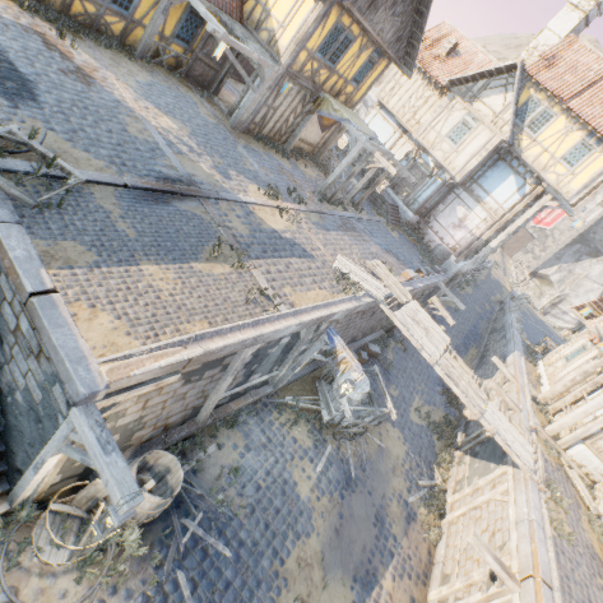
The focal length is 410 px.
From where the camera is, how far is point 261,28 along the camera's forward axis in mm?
14745

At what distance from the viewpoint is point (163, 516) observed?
28.0 feet

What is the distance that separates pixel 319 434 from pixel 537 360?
16144 millimetres

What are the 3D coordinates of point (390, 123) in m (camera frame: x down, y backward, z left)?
(-11.50, -25.07, -5.78)

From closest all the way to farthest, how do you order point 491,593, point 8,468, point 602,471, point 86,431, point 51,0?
point 86,431, point 8,468, point 491,593, point 51,0, point 602,471

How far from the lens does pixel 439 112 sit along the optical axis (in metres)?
21.5

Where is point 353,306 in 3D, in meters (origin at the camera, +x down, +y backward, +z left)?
(0.11, -12.08, -1.60)

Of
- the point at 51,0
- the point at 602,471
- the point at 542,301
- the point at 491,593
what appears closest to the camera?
the point at 491,593

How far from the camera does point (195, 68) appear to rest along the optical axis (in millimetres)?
15656

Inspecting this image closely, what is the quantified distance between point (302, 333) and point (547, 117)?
17761 mm

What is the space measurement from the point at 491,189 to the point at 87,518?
72.5 ft

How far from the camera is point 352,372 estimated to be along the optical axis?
10682 millimetres

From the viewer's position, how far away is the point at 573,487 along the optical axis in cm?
1398

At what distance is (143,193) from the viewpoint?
9.27m

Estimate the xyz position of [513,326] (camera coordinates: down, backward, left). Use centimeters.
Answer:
(152, -2445, -1315)

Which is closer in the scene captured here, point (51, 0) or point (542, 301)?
point (51, 0)

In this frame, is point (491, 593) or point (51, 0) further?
point (51, 0)

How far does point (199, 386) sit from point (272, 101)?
467 inches

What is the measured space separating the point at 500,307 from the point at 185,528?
2839 centimetres

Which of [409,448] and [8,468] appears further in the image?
[409,448]

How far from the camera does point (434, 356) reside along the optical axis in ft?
42.8

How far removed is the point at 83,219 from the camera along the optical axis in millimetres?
7579

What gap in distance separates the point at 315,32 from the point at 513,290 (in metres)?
29.0
